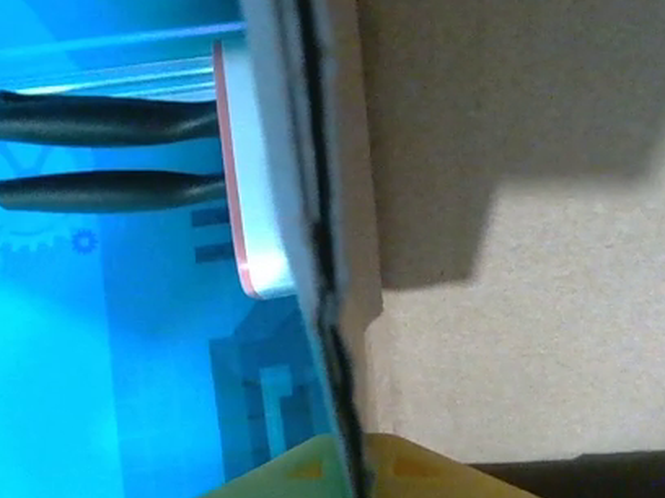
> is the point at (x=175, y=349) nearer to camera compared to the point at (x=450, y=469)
No.
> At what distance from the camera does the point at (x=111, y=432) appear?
In camera coordinates, the point at (x=111, y=432) has a depth of 713 millimetres.
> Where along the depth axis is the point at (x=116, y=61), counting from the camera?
The photo places the point at (x=116, y=61) at a depth of 731 millimetres.
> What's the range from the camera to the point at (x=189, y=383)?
In this image, the depth of the point at (x=189, y=383) is roughly 722 millimetres.
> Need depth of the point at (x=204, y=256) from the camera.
The point at (x=204, y=256) is at a depth of 745 millimetres.
